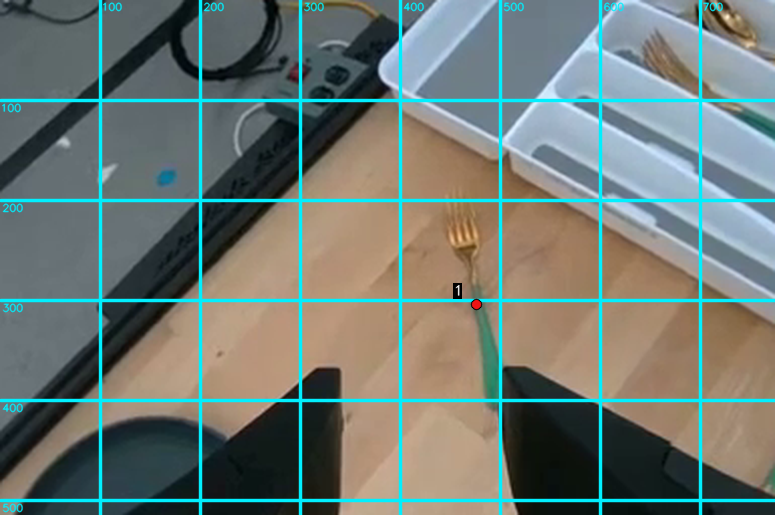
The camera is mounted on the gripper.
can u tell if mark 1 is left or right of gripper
right
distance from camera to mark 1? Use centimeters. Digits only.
48.7
